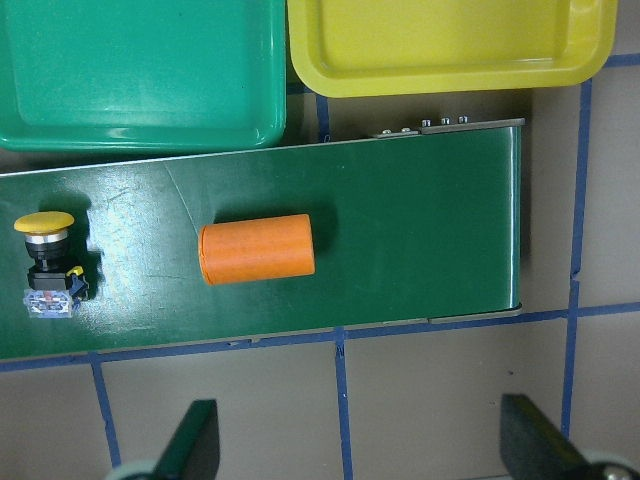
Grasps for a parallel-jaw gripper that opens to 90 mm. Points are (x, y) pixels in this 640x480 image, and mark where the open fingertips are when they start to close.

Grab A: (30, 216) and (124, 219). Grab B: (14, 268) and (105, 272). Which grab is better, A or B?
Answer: B

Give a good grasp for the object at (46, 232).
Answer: [[23, 266], [96, 270]]

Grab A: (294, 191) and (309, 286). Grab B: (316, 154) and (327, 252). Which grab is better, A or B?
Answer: A

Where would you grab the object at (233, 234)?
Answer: [[253, 204], [265, 285]]

